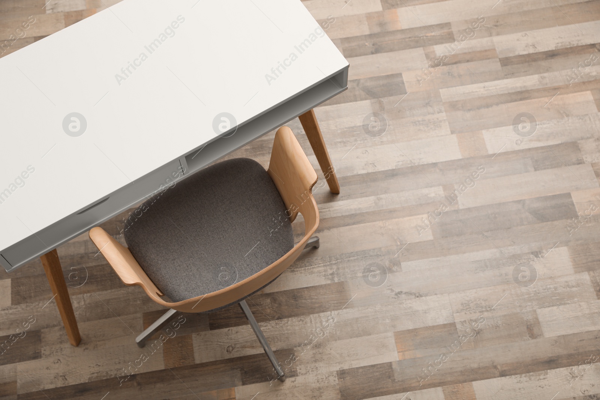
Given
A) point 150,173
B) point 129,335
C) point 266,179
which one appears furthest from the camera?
point 129,335

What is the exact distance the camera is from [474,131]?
2.27 meters

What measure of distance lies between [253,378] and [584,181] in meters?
1.76

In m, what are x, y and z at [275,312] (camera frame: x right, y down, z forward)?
(-0.11, 0.49, 2.02)

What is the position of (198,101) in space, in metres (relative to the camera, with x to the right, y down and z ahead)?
(-0.32, -0.31, 1.48)

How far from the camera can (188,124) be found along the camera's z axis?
1462 mm

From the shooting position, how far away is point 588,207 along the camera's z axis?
7.07ft

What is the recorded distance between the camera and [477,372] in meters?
1.94

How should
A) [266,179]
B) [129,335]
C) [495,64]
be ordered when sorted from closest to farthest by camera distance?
[266,179]
[129,335]
[495,64]

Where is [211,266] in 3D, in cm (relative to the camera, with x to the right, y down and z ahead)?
(-30, 23, 158)

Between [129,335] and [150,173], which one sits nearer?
[150,173]

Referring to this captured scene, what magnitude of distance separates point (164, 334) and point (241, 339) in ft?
1.08

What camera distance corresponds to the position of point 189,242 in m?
1.61

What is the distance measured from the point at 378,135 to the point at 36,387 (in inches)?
72.8

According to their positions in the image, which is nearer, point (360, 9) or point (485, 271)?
point (485, 271)

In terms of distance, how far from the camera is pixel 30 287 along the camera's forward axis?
2025 millimetres

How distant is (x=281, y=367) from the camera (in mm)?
1952

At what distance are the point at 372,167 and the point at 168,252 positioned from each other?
106 centimetres

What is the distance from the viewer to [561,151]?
224 cm

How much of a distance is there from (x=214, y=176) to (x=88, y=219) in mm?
444

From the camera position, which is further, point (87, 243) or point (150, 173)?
point (87, 243)

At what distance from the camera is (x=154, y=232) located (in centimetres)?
161

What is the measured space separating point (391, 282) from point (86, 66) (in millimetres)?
1461
